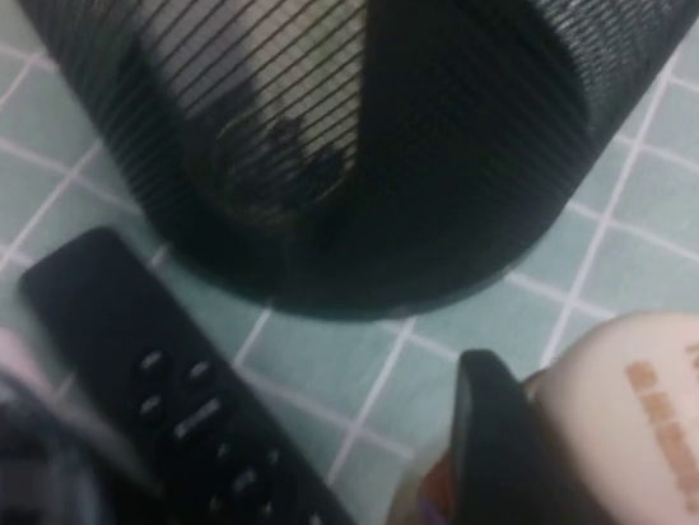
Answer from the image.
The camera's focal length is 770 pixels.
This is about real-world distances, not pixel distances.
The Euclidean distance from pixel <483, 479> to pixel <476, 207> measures 6.3 inches.
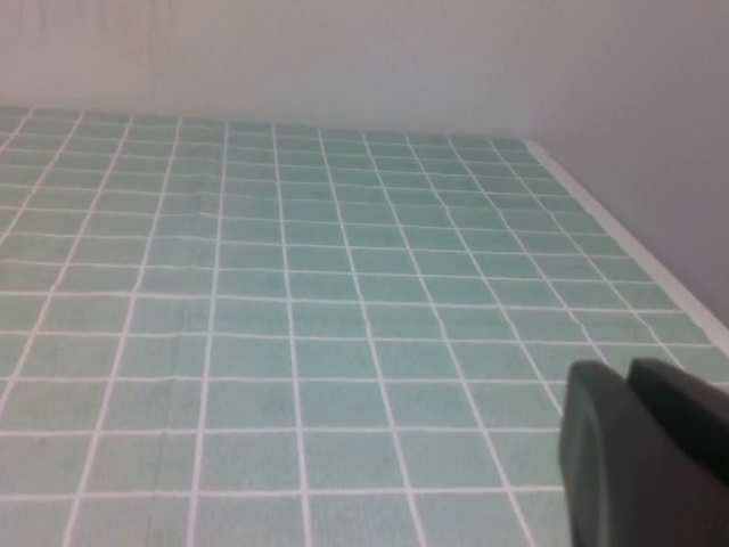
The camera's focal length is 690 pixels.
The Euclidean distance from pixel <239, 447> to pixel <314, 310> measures 5.2 inches.
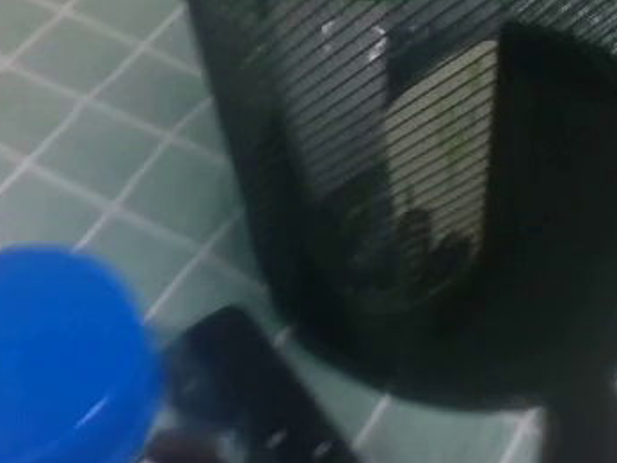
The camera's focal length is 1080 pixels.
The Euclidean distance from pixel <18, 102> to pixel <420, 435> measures 10.4 inches.
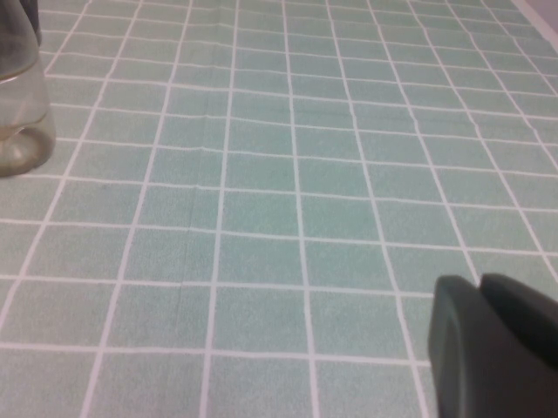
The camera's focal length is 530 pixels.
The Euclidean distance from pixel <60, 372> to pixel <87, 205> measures 4.4 inches.
